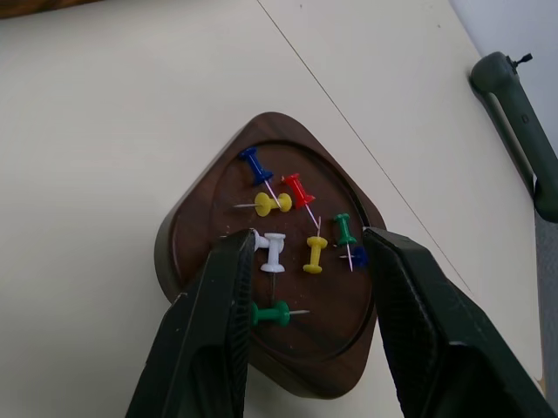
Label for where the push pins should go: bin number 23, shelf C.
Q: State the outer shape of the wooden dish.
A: A rounded triangle
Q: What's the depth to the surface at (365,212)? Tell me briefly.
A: About 0.176m from the camera.
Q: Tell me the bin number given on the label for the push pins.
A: Bin 23
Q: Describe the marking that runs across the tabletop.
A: A thin, dark, straight line runs diagonally across the pale surface.
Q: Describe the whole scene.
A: A dark wooden dish holding colorful push pins sits on a pale tabletop, between two black gripper fingers. The pins are blue, red, yellow, green and white. A dark green object with a handle-like shape is visible at the right edge, and a piece of brown wood shows at the top left.
